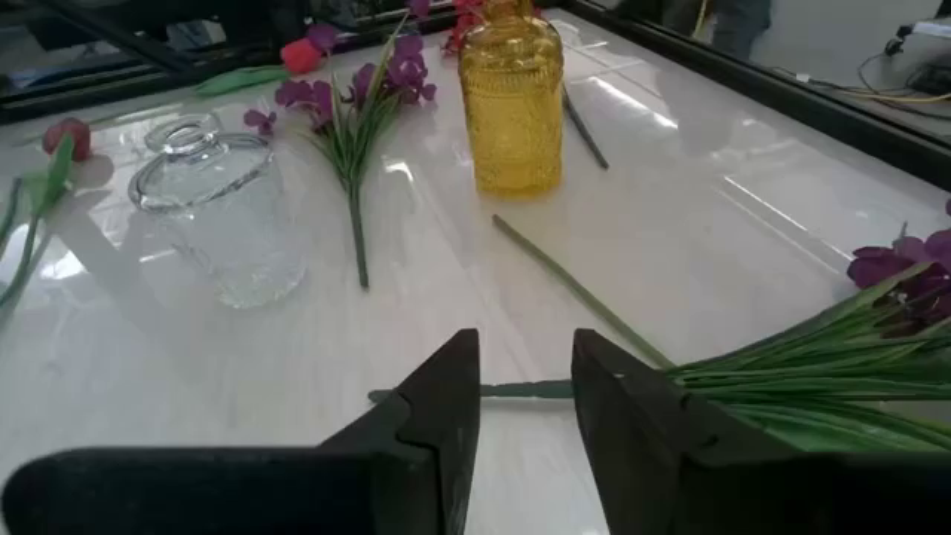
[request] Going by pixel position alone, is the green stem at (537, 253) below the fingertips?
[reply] no
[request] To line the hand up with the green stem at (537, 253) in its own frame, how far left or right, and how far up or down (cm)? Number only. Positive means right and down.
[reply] (2.2, 3.4)
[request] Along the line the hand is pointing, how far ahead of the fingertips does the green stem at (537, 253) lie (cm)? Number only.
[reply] 16.9
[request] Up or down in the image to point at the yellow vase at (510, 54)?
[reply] up
